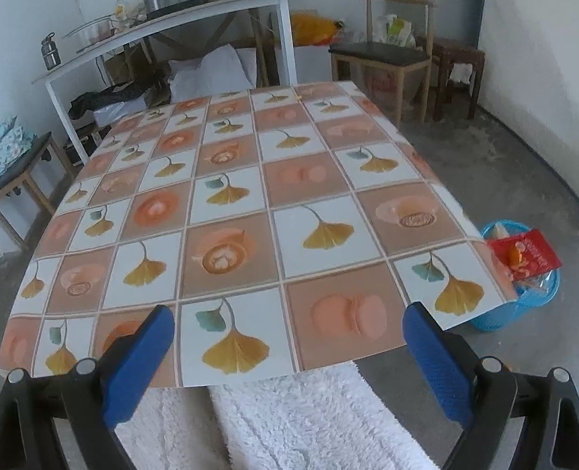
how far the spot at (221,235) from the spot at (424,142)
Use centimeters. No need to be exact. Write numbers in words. One hundred twenty-six centimetres.
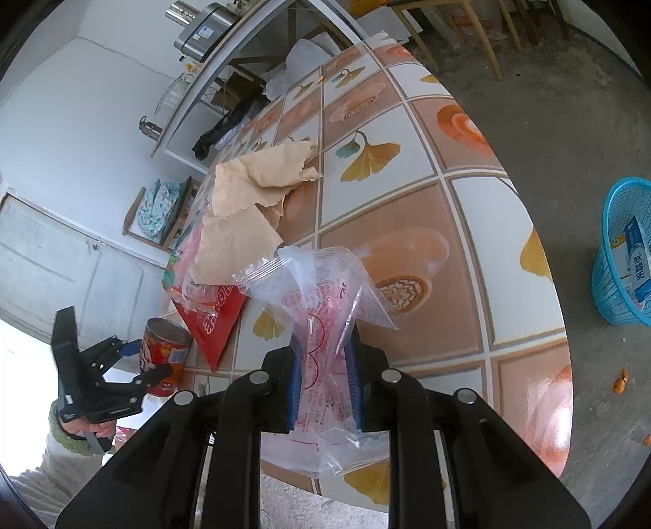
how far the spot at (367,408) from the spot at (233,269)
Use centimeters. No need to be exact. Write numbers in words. Nineteen centimetres.
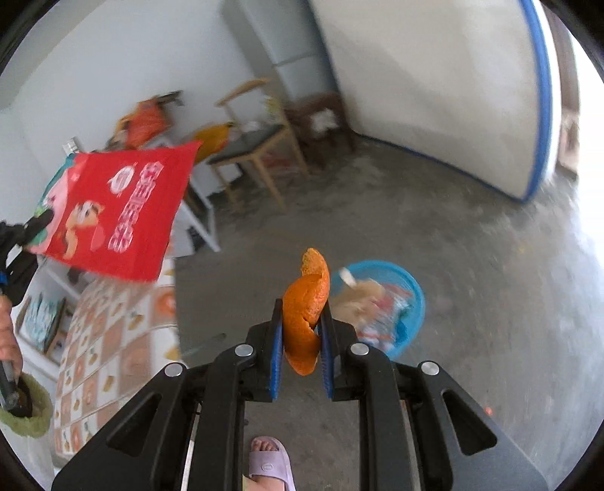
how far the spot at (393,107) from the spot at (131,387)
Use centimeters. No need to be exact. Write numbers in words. One hundred fifty-nine centimetres.
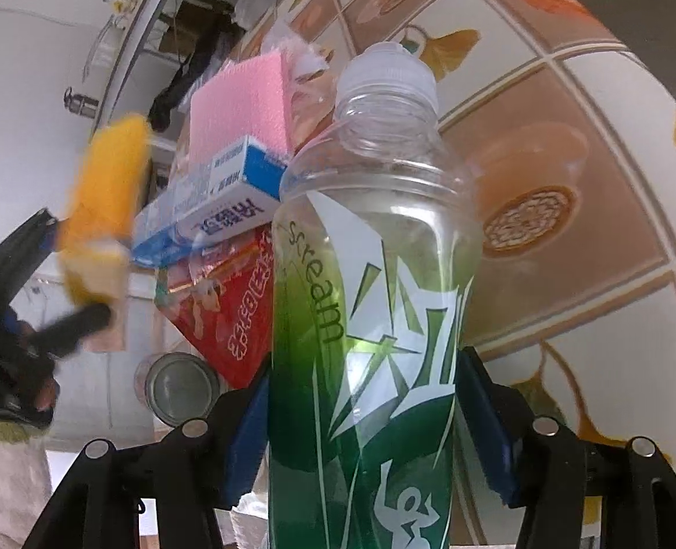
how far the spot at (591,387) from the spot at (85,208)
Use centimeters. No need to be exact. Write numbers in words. Twenty centimetres.
